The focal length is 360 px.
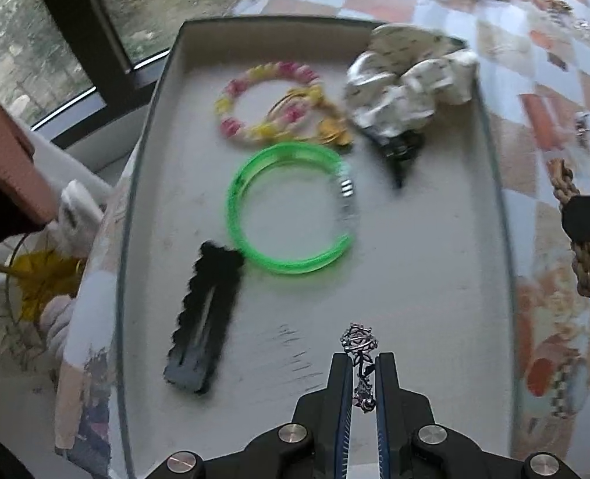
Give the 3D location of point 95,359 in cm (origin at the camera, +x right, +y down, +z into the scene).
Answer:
(-13.2, 7.1, 19.6)

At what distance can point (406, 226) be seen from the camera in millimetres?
210

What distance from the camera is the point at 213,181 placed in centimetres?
21.9

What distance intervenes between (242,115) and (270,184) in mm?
57

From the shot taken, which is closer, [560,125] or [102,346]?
[102,346]

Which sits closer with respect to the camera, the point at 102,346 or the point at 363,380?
the point at 363,380

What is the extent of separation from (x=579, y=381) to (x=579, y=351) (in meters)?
0.022

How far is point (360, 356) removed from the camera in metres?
0.115

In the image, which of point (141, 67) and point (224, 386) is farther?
point (141, 67)

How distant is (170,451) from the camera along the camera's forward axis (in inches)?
6.88

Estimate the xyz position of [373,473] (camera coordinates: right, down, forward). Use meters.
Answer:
(0.038, 0.129, 0.165)

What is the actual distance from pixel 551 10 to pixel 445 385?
18.17 inches

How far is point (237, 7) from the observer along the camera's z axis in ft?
0.906

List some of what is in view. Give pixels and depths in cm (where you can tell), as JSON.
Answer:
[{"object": "green bangle", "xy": [285, 218]}, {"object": "black hair clip", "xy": [204, 322], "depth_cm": 19.1}, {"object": "white tray", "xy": [437, 247], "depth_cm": 20.7}, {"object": "white scrunchie", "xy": [408, 90], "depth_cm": 21.0}]

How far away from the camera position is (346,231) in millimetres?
197

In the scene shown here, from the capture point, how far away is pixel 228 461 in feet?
0.235

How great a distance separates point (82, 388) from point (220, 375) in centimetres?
10.3

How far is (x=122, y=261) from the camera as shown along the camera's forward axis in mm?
174
